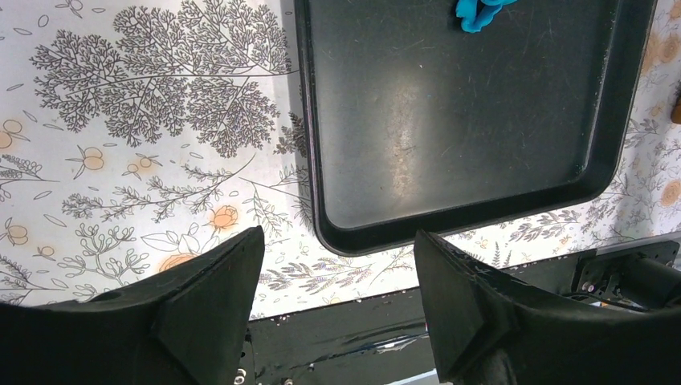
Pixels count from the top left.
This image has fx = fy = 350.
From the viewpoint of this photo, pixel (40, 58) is 20.0 centimetres away.
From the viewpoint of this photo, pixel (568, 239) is 42.5 centimetres away.
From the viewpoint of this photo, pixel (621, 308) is 46.1 centimetres away.
